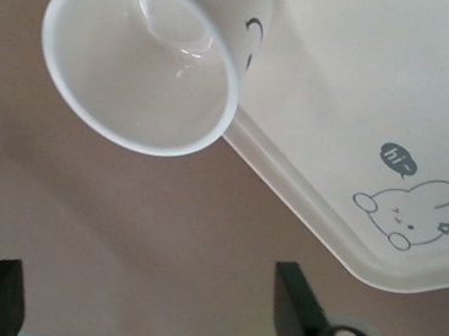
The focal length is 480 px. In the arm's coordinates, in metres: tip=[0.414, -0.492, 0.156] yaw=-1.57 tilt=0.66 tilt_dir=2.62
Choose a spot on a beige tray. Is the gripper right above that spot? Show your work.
Beige tray: at (420, 10)
Going straight down, the gripper lands at: (257, 61)
Offset right in the image ~ 0.079 m
Offset up in the image ~ 0.046 m
Image right, in the arm's axes = (cos(yaw), sin(yaw)) = (cos(-1.57), sin(-1.57)) = (0.001, -1.000)
Image up, in the arm's axes = (-sin(yaw), cos(yaw)) = (1.000, 0.001)
Move = offset right * image right + offset up * image up = 0.079 * (0.001, -1.000) + 0.046 * (1.000, 0.001) = (0.046, -0.079) m
Goal = tip + move = (0.414, -0.492) + (0.046, -0.079) = (0.460, -0.571) m
Length of the move = sqrt(0.046**2 + (-0.079)**2) = 0.091 m
Lined up (within 0.02 m)? 0.091 >= 0.02, so no
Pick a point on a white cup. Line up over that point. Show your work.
White cup: at (151, 64)
Going straight down, the gripper lands at: (257, 61)
Offset right in the image ~ -0.053 m
Offset up in the image ~ 0.007 m
Image right, in the arm's axes = (cos(yaw), sin(yaw)) = (cos(-1.57), sin(-1.57)) = (0.001, -1.000)
Image up, in the arm's axes = (-sin(yaw), cos(yaw)) = (1.000, 0.001)
Move = offset right * image right + offset up * image up = -0.053 * (0.001, -1.000) + 0.007 * (1.000, 0.001) = (0.007, 0.053) m
Goal = tip + move = (0.414, -0.492) + (0.007, 0.053) = (0.421, -0.439) m
Length of the move = sqrt(0.007**2 + 0.053**2) = 0.053 m
Lined up before moving (within 0.02 m)? 0.053 >= 0.02, so no
